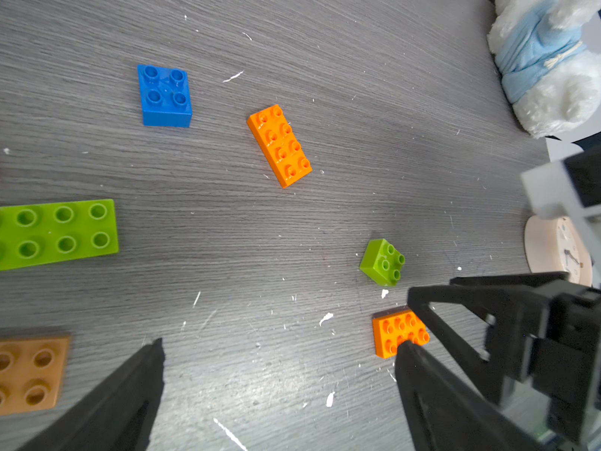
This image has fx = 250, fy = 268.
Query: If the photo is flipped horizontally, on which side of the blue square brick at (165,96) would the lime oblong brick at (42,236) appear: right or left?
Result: right
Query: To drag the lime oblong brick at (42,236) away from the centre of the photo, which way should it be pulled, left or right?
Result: left
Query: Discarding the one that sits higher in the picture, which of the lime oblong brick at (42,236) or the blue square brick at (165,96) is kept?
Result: the lime oblong brick
